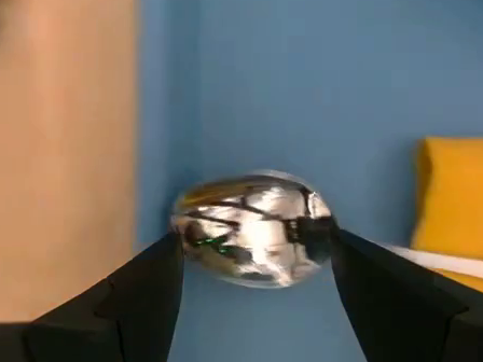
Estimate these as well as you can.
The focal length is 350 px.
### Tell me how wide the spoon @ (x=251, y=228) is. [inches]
Around 2.1 in

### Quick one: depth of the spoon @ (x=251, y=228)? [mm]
Around 113 mm

